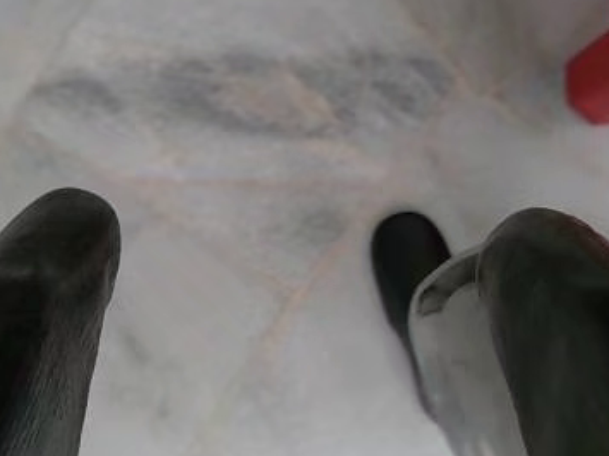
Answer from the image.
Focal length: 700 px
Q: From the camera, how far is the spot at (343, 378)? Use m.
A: 0.648 m, roughly.
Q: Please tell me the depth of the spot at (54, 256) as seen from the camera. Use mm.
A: The depth is 79 mm.
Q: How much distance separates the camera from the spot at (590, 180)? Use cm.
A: Roughly 63.4 cm from the viewpoint.
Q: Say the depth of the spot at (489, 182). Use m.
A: The depth is 0.635 m.
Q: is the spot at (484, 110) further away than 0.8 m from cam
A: No.
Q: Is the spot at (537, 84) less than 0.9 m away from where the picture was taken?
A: Yes.
